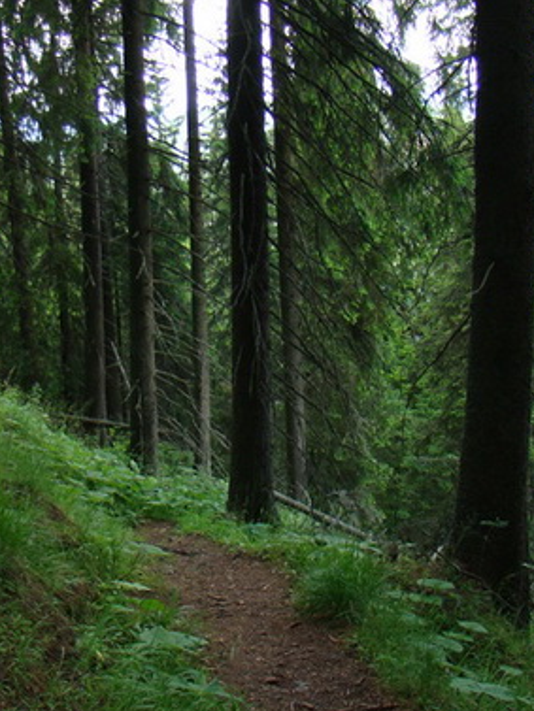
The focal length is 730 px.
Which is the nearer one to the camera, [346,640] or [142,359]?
[346,640]

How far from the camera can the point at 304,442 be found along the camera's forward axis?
1244 centimetres

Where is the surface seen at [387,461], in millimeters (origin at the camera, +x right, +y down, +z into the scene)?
(3364, 2951, 20419)

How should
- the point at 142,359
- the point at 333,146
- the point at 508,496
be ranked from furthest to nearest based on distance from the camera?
the point at 142,359 → the point at 333,146 → the point at 508,496

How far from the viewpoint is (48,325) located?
67.4ft

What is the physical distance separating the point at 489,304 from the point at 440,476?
8298 mm

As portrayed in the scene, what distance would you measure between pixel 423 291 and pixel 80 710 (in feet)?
37.6

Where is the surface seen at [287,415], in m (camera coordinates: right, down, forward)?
(0.32, 0.94, 11.34)

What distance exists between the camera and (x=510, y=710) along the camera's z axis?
12.1 feet

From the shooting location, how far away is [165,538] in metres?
6.81

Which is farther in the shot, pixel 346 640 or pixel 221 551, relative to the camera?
pixel 221 551

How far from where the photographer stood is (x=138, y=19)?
31.6 ft

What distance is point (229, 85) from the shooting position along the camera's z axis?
6.80m

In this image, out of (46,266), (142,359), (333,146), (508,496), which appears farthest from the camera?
(46,266)

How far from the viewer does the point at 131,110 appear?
32.5 feet

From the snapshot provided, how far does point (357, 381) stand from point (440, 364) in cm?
217

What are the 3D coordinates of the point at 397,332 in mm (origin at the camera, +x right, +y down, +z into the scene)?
(1961, -339, 11064)

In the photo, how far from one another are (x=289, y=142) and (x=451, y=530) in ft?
15.5

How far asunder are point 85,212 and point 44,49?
503 centimetres

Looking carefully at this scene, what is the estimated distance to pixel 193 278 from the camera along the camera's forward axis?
1257cm

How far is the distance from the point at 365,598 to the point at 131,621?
1639 mm

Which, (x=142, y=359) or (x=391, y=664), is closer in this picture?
(x=391, y=664)

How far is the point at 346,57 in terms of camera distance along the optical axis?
22.6 feet
